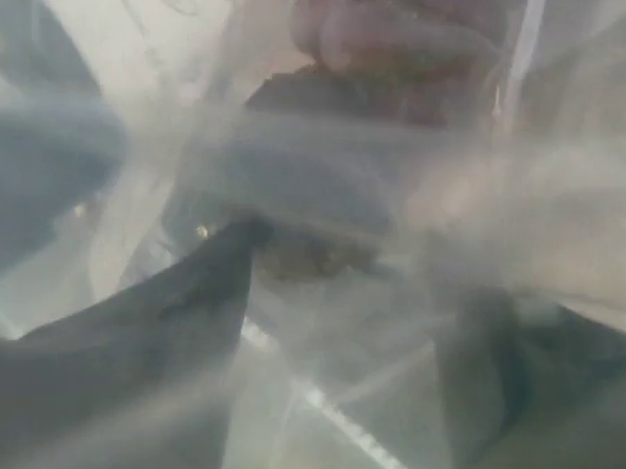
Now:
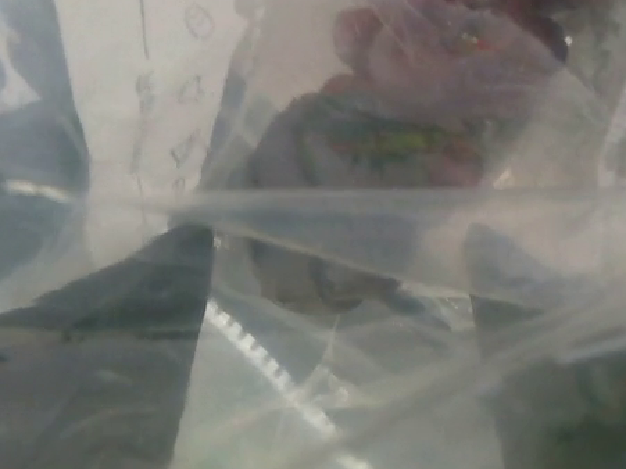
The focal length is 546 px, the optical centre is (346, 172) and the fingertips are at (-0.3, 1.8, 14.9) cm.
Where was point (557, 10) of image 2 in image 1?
out of view
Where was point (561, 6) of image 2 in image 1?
out of view
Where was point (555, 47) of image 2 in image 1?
[493, 24]
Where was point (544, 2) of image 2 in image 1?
out of view
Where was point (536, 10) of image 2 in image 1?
out of view
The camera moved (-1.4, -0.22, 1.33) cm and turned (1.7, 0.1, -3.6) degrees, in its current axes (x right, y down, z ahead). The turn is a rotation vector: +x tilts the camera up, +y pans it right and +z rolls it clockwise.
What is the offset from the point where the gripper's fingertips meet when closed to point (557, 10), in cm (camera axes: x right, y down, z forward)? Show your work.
Match in image 1: out of view, so can't triangulate
Depth by eye: about 16.7 cm
Right of the camera = (x - centre x) * depth / focal length = (557 - 346) * 16.7 / 546 = 6.5 cm
Down from the camera = (y - centre y) * depth / focal length = (10 - 172) * 16.7 / 546 = -5.0 cm
Offset = (right, down, depth) - fingertips = (6.5, -5.0, 16.7) - (-0.3, 1.8, 14.9) = (6.8, -6.8, 1.8) cm
Between the fingers? no
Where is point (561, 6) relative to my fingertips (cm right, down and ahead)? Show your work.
Match in image 1: out of view, so can't triangulate
Depth by eye: about 16.6 cm
Right of the camera = (x - centre x) * depth / focal length = (561 - 346) * 16.6 / 546 = 6.5 cm
Down from the camera = (y - centre y) * depth / focal length = (6 - 172) * 16.6 / 546 = -5.0 cm
Offset = (right, down, depth) - fingertips = (6.5, -5.0, 16.6) - (-0.3, 1.8, 14.9) = (6.8, -6.8, 1.7) cm
Between the fingers? no
